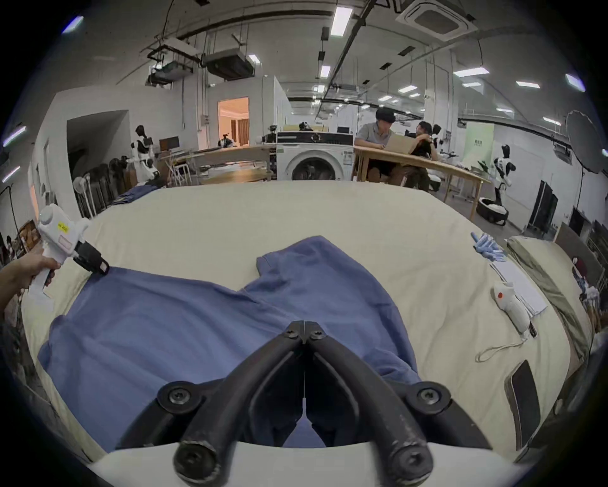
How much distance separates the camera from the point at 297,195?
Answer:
Roughly 67 centimetres
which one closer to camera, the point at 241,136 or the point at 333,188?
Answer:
The point at 333,188
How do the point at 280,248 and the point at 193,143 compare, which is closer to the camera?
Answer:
The point at 280,248
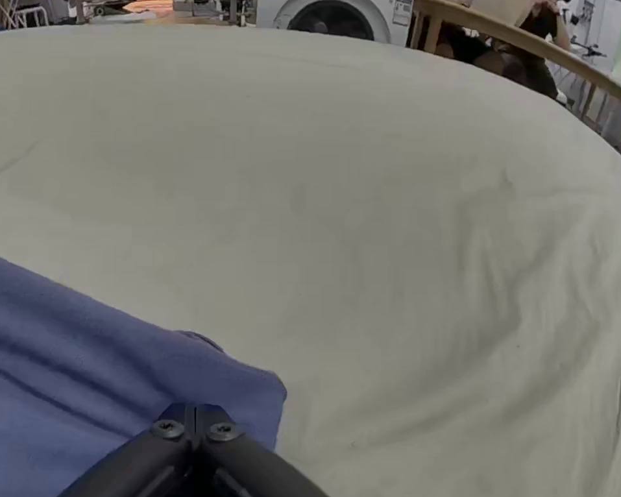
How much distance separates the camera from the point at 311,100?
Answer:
Roughly 37 centimetres
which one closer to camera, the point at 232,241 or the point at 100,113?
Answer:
The point at 232,241
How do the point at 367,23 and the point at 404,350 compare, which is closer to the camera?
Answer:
The point at 404,350
